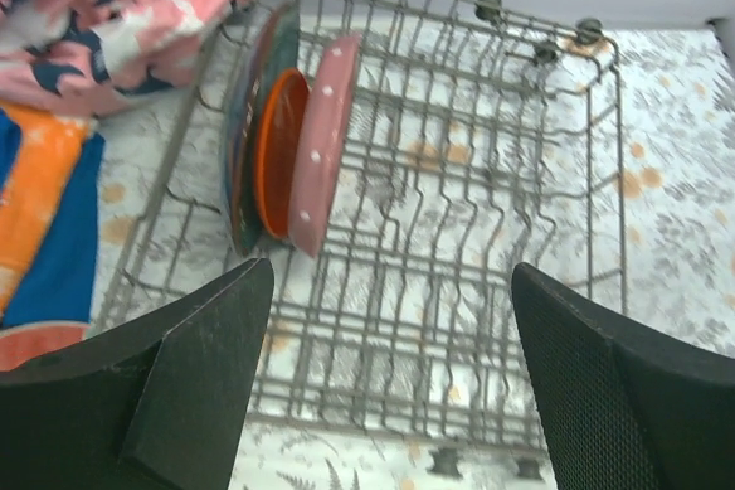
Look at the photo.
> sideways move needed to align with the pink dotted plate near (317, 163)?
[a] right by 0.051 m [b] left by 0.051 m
[b]
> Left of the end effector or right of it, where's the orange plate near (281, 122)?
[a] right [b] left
[b]
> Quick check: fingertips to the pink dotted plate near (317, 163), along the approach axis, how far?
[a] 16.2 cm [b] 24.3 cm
[a]
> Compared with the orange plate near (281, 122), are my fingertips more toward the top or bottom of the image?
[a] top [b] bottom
[b]
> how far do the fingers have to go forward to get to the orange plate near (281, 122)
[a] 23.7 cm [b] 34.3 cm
[a]
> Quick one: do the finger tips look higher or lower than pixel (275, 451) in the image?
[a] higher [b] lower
[a]
